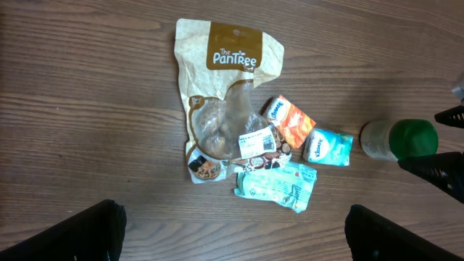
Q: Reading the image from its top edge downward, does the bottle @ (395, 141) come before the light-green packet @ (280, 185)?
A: yes
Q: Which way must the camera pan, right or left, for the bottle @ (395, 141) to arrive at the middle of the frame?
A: right
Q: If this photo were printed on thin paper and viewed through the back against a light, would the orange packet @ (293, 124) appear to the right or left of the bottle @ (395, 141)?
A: right
